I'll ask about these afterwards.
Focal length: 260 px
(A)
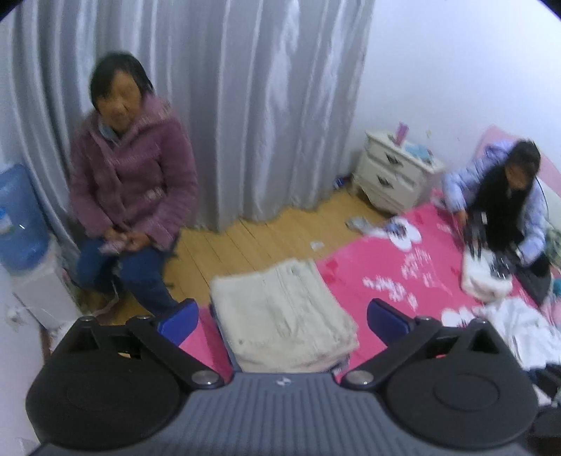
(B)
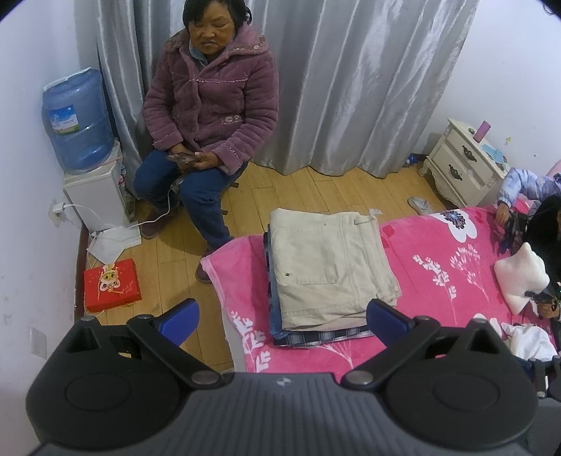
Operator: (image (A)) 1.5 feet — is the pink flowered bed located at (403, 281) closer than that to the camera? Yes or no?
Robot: no
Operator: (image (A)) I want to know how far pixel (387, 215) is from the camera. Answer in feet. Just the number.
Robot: 5.7
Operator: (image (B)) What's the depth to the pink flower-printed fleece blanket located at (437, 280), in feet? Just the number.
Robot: 2.2
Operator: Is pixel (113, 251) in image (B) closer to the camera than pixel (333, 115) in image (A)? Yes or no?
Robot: yes
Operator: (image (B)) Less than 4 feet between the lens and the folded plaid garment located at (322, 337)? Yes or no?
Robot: yes
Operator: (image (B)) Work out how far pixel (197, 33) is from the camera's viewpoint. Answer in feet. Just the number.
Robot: 1.8
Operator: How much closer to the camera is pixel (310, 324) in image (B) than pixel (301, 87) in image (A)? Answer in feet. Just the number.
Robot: 2.6
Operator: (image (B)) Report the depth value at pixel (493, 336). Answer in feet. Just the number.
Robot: 0.2
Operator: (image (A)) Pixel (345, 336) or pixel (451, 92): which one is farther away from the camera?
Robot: pixel (451, 92)
